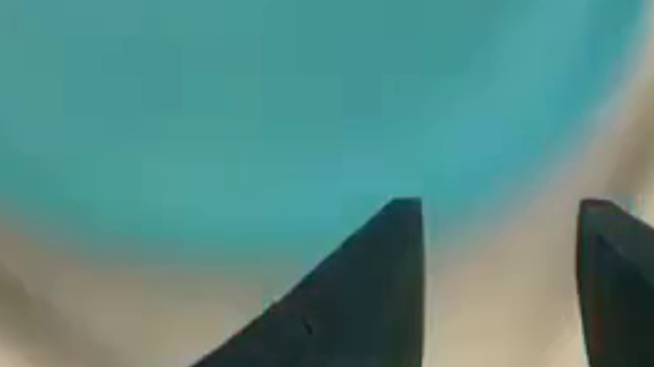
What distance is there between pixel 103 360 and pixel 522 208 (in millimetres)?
135

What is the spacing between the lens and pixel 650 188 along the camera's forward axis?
0.256 metres

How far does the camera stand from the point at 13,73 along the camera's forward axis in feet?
0.767

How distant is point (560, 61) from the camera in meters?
0.254

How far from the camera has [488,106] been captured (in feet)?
0.832

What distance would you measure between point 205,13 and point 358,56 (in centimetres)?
5.0

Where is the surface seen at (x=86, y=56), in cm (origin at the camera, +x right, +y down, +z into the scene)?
(-7.0, -3.8, 24.5)

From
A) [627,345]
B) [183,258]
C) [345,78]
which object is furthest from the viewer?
[345,78]

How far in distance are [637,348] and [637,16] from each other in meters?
0.207

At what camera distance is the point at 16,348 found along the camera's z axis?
0.707 feet

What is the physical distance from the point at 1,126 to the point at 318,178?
0.085 metres

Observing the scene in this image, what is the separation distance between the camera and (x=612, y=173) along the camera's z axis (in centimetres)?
27.0

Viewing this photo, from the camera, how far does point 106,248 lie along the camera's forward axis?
0.721ft

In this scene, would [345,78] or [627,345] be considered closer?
[627,345]

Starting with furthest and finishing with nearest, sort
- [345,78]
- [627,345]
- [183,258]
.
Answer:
[345,78] → [183,258] → [627,345]

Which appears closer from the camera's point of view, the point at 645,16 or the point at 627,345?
the point at 627,345

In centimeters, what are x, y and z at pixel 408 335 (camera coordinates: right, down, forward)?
(0.9, 1.5, 8.4)

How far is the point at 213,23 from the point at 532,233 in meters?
0.123

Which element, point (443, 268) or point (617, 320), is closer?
point (617, 320)

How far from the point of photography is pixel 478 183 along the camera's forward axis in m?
0.232

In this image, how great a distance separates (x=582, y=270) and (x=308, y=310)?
4.2 centimetres

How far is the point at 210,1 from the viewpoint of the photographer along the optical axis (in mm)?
258

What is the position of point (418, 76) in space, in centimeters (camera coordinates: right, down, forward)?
(3.0, -3.5, 26.1)
